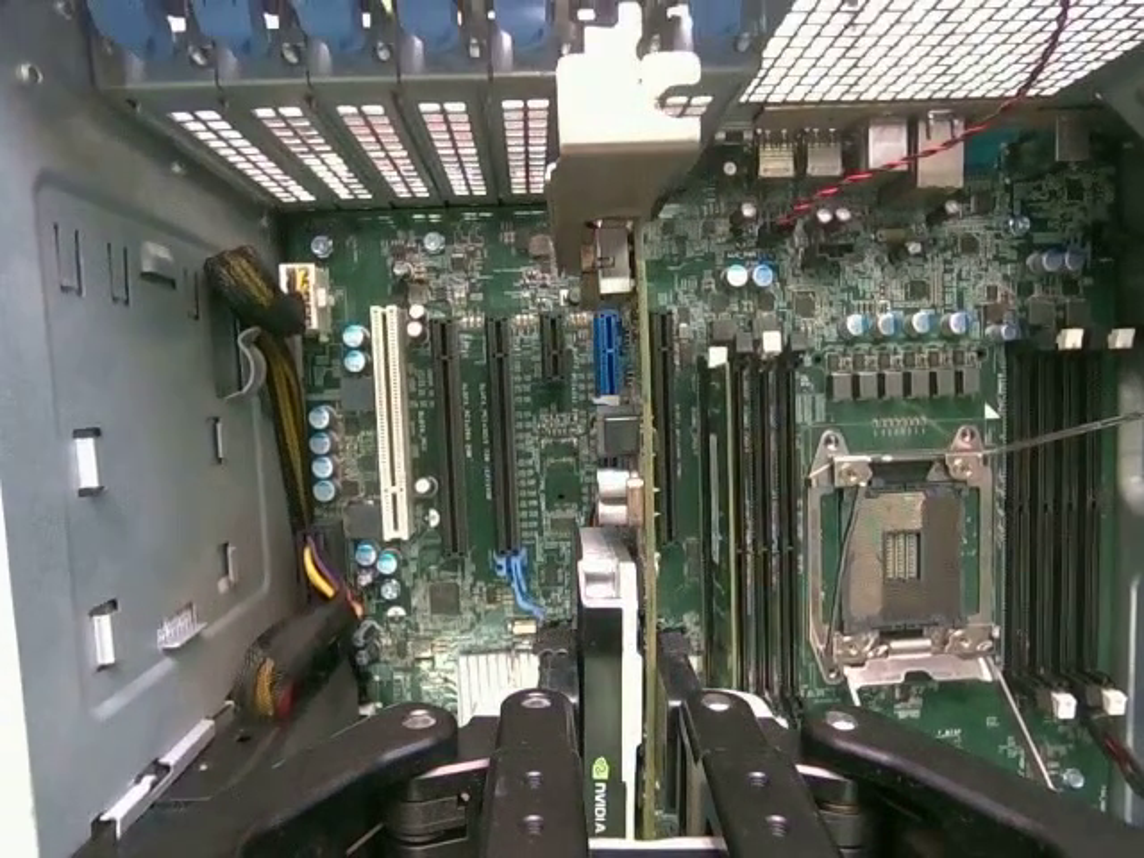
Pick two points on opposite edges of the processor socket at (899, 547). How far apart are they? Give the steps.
Actual size ≈ 8.2 cm
Edge pixels: (897, 451), (902, 655)
Apparent size = √((902 - 897)² + (655 - 451)²) = 204 px
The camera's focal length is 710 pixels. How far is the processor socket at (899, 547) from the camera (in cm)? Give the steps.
Depth = focal length · actual size / apparent size = 710 · 8.2 / 204 = 28.5 cm
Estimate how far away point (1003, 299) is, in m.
0.28
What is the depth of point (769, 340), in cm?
25.7
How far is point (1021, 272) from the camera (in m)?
0.28
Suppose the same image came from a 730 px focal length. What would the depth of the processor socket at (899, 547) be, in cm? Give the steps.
Depth = focal length · actual size / apparent size = 730 · 8.2 / 204 = 29.3 cm
